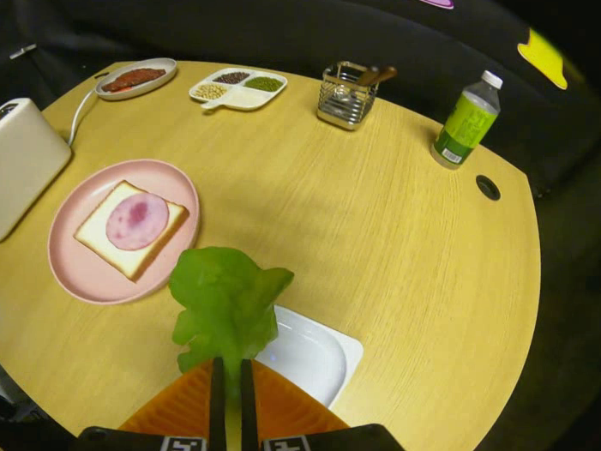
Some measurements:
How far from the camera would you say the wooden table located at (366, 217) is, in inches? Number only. 13
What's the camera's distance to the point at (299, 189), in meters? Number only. 0.36
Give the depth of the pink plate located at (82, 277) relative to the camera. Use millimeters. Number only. 241
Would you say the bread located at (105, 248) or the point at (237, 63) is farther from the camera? point at (237, 63)
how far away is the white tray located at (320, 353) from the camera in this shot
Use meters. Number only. 0.24
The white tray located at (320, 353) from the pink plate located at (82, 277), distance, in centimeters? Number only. 28
